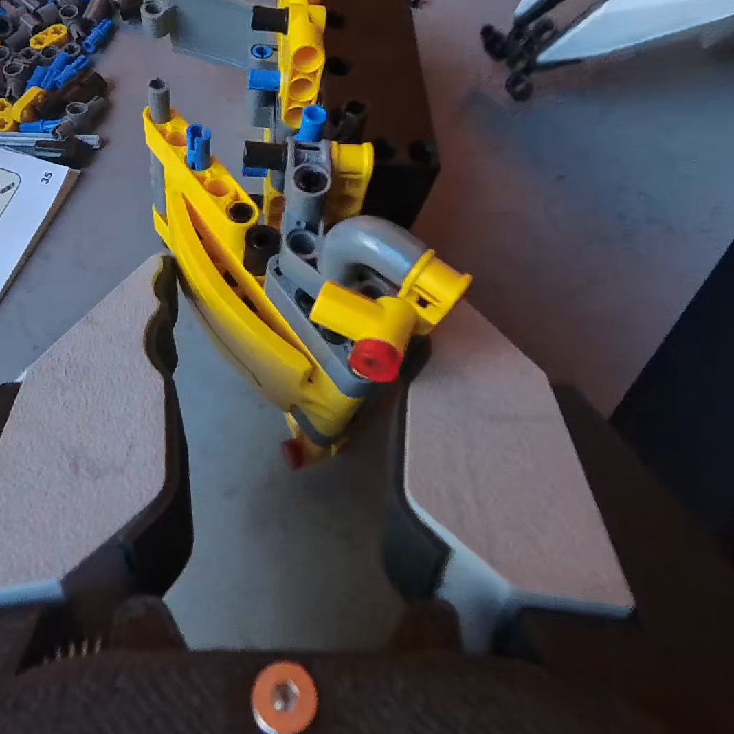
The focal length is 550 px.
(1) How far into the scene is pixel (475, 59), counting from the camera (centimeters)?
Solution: 21.1 centimeters
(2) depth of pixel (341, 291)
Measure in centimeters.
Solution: 8.5 centimeters
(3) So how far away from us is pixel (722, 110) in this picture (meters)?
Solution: 0.216 meters
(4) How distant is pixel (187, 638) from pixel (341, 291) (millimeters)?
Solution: 108 millimeters
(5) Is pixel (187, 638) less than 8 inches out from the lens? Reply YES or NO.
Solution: YES
